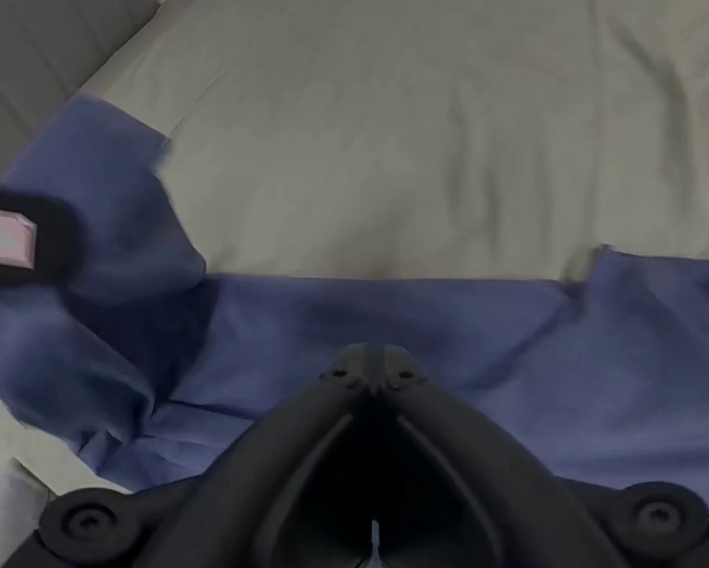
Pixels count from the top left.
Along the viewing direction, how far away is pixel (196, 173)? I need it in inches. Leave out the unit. 16.4
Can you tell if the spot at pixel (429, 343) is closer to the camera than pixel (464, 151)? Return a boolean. True
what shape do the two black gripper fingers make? upside-down V
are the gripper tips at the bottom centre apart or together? together, tips touching
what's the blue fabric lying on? a wrinkled beige sheet, looks like a bed
